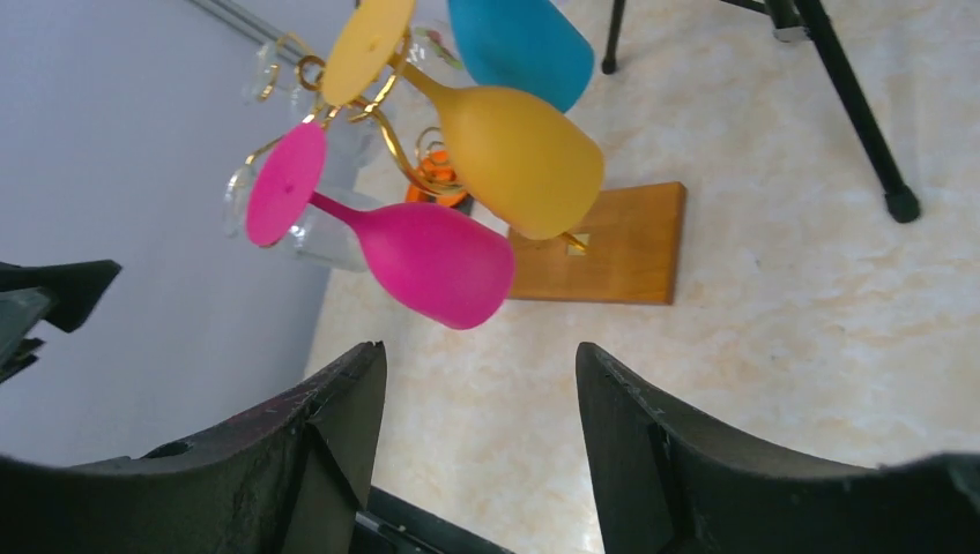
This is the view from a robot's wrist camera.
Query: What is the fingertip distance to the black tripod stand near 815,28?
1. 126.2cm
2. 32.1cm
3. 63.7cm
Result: 2
